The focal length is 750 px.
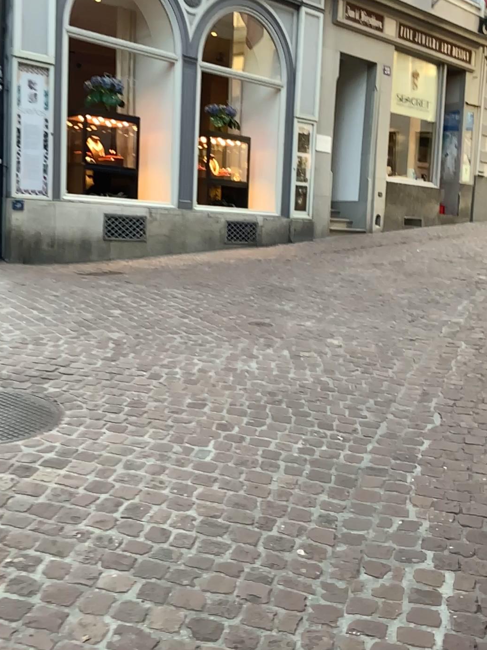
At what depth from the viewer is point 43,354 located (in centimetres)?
427

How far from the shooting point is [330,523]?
269 cm

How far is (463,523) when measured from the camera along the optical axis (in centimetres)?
270

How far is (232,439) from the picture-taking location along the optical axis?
3347 mm

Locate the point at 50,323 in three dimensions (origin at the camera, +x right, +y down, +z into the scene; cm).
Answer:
(-128, -1, 491)

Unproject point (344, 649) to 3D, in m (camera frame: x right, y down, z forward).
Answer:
(0.26, 0.84, 2.01)

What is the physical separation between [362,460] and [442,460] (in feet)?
1.12

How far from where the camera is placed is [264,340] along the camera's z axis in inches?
197

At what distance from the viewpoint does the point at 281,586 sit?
2.28 m

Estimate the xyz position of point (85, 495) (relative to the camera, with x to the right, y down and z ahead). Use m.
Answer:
(-0.57, 0.61, 2.71)

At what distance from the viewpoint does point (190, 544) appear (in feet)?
8.06

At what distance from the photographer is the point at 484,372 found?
4.58 m

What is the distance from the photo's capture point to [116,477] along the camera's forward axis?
2.87 metres

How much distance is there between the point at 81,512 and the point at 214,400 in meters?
1.32
